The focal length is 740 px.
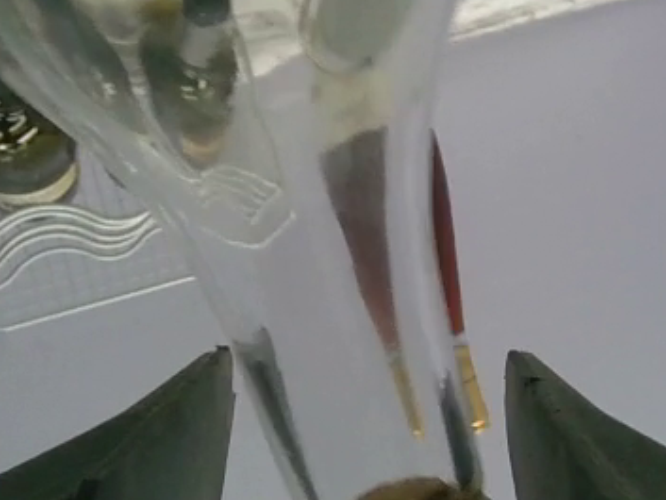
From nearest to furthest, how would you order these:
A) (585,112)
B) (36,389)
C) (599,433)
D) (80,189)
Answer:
(599,433) < (80,189) < (36,389) < (585,112)

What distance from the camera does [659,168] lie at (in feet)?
2.411

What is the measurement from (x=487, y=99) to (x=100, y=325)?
426 millimetres

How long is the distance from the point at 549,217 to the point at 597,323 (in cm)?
11.6

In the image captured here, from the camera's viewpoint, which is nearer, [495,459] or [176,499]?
[176,499]

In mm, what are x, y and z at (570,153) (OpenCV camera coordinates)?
(241, -98, 733)

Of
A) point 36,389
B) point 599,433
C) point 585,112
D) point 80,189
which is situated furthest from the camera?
point 585,112

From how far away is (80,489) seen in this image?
0.080 m

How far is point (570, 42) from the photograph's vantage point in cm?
73.9

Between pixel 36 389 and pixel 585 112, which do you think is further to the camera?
pixel 585 112

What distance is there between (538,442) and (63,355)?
2.130 ft

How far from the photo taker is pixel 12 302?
1.908 ft

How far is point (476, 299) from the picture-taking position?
2.358ft

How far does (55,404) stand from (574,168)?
21.29 inches

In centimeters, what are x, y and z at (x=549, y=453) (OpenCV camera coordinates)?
(2.7, 2.5, 8.9)

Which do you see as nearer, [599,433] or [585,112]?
[599,433]

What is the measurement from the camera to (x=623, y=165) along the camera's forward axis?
2.409 feet

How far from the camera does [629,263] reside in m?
0.726

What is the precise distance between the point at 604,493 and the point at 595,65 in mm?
744

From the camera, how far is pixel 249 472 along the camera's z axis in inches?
27.08

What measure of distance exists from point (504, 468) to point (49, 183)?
474 mm

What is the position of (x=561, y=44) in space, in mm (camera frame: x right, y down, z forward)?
(233, -210, 739)

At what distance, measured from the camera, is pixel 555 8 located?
701mm
